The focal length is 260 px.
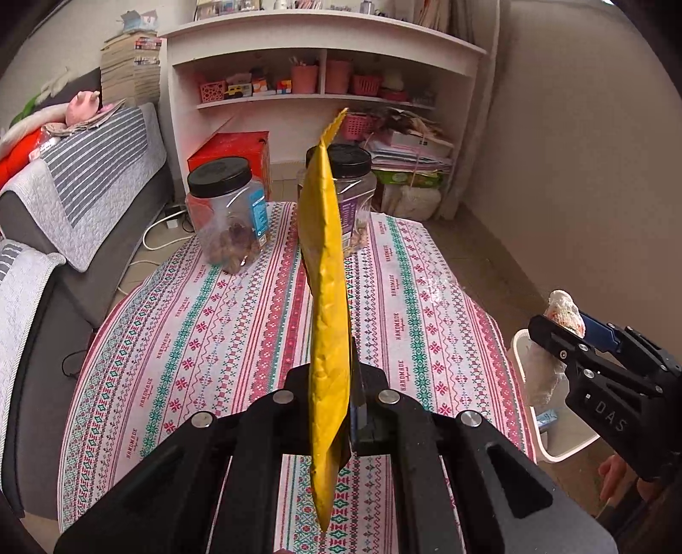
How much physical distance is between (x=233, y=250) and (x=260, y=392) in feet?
0.712

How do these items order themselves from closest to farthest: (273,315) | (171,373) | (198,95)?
(171,373) < (273,315) < (198,95)

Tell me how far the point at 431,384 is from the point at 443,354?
49 millimetres

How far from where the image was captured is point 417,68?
0.816 meters

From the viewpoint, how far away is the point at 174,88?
51.0 centimetres

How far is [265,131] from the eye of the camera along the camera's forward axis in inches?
37.16

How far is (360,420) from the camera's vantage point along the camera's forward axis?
69mm

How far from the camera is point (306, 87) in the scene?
0.800 m

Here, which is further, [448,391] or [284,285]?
[284,285]

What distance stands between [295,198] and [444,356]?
94.9 cm

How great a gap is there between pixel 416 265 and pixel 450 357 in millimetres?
167

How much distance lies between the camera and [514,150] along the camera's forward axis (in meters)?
0.669

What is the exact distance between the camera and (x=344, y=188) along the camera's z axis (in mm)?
333

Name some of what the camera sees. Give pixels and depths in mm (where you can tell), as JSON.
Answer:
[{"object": "grey sofa", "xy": [85, 183]}, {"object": "yellow snack wrapper", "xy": [325, 298], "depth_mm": 63}]

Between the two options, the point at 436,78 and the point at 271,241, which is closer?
the point at 271,241

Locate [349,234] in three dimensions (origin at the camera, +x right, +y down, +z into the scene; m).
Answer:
(0.021, -0.073, 0.396)

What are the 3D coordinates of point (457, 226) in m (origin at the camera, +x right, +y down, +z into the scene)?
(0.510, -0.235, 1.000)

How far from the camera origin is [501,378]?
0.285 m
